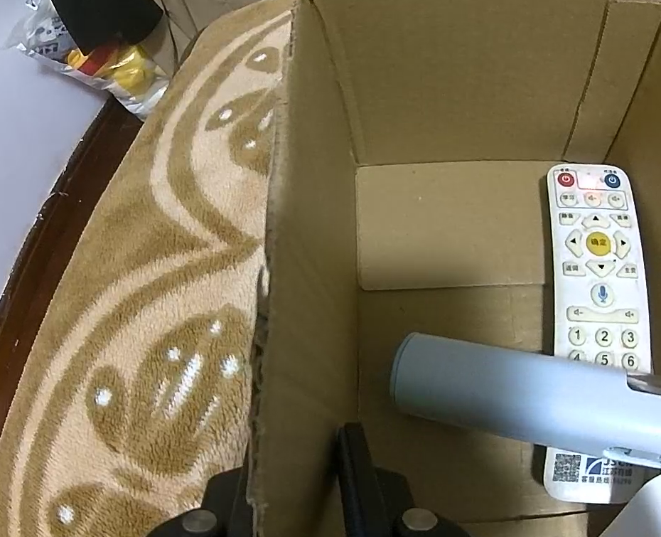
Depth-wise, which is further back, point [28, 180] or point [380, 216]?
point [28, 180]
Point to the remote. (Use none if it's out of view.)
[600, 266]
